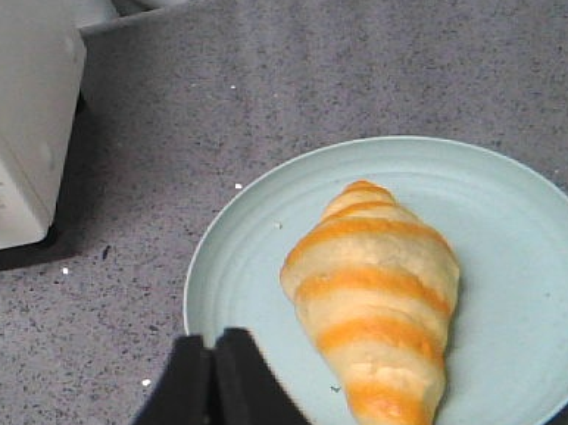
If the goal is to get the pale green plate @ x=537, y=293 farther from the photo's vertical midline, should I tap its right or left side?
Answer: left
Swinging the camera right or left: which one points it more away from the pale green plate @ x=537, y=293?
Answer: left
